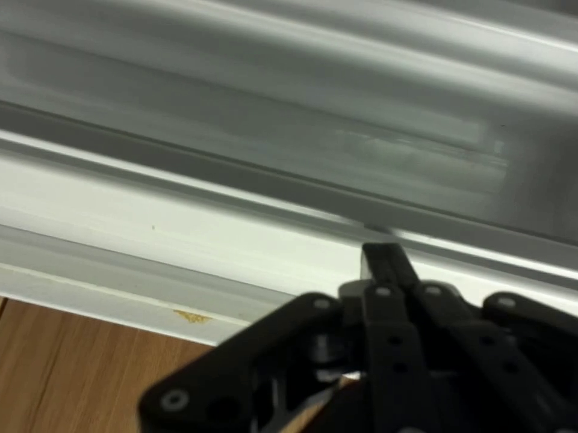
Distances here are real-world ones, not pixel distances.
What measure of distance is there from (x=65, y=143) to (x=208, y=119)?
0.364 ft

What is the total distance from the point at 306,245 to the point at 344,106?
0.370ft

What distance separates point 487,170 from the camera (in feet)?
0.87

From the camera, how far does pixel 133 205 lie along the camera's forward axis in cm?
19.5

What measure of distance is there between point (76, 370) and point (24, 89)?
22.5 centimetres

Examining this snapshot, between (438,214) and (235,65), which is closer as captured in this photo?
(438,214)

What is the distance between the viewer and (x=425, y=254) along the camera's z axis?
18.1cm

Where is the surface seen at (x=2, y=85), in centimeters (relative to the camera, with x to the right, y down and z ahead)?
(-17.3, -7.9, 27.1)

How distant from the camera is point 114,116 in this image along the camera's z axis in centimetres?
26.9

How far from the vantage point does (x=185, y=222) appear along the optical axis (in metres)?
0.20

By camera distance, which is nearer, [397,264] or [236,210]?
[397,264]

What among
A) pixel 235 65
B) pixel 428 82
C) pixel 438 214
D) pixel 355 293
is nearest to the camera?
pixel 355 293

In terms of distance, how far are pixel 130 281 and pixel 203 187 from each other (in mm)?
98

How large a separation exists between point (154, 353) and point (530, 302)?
12.81 inches

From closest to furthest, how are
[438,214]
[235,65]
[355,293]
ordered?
[355,293]
[438,214]
[235,65]

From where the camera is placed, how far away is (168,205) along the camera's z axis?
188 millimetres

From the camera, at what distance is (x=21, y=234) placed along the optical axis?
0.800 ft

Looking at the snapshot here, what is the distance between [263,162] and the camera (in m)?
0.27

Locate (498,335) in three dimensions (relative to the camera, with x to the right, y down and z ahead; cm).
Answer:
(4.7, 2.7, 9.8)

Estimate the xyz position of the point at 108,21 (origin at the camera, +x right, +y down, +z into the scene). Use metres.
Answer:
(-0.107, -0.116, 0.265)

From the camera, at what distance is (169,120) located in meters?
0.27

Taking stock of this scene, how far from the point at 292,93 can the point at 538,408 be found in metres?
0.23

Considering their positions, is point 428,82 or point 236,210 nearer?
point 236,210
